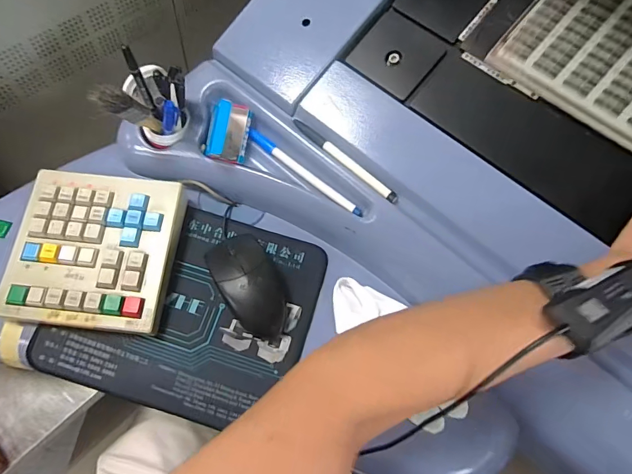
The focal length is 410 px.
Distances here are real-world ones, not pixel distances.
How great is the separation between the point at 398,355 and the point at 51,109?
35.59 inches

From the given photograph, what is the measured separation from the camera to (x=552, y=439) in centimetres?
39.4

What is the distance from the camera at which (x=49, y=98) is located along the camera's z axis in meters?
0.798

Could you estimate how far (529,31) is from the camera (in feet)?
1.304

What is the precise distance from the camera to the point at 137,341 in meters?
0.380

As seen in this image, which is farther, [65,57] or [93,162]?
[65,57]

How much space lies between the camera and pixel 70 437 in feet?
1.925

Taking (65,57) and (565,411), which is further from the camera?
(65,57)

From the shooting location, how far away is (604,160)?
1.229 ft

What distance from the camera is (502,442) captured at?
40.1 cm

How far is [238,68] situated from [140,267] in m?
0.238

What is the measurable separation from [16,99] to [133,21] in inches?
11.21

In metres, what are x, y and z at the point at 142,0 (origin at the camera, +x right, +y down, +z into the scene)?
(-0.359, -0.486, 0.805)

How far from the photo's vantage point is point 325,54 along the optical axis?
42.6 centimetres

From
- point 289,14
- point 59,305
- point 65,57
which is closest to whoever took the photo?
point 59,305

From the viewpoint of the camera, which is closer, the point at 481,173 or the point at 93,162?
the point at 481,173

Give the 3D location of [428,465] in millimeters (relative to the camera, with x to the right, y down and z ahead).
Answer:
(102, 210, 385)

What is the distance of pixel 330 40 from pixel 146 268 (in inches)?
11.88

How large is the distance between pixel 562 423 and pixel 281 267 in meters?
0.293

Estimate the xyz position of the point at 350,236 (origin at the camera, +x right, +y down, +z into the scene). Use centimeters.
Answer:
(3.4, -0.1, 41.4)

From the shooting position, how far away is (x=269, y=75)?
0.433 metres

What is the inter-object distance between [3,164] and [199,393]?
0.781 meters

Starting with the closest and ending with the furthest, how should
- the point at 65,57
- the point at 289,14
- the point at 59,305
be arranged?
the point at 59,305, the point at 289,14, the point at 65,57
